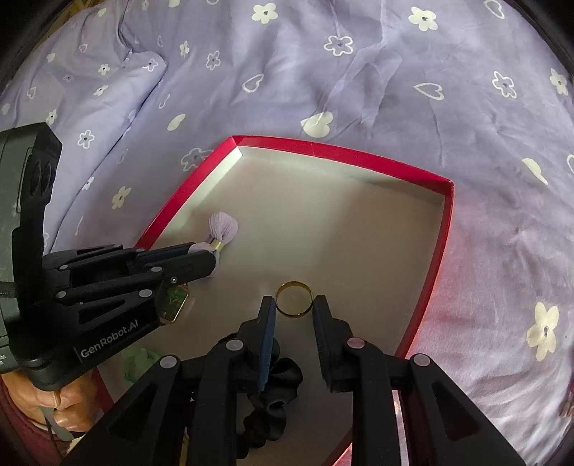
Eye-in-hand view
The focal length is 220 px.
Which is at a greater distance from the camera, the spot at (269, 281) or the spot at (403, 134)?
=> spot at (403, 134)
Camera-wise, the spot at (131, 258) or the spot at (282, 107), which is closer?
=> spot at (131, 258)
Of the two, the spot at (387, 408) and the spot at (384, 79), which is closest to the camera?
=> spot at (387, 408)
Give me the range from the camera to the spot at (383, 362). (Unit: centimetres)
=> 6.6
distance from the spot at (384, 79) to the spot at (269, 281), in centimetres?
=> 26.0
